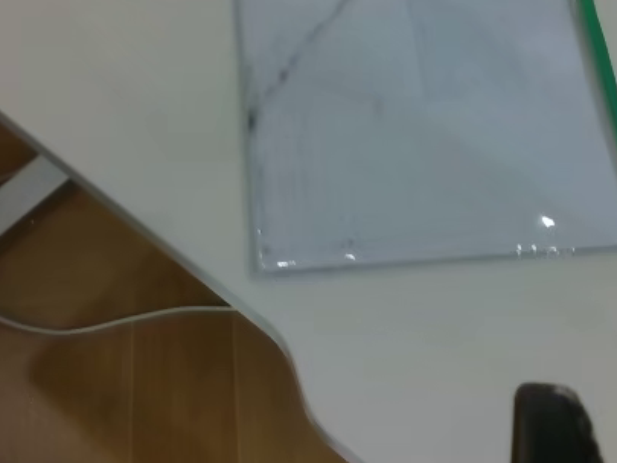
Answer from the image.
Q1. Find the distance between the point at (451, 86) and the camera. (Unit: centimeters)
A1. about 57.1 centimeters

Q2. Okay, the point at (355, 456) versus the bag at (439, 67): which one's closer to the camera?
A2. the point at (355, 456)

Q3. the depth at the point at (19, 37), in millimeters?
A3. about 588 millimeters

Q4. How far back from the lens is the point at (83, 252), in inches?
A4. about 58.7 inches

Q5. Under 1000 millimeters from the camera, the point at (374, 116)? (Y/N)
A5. Y

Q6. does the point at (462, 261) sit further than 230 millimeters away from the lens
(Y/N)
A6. Y

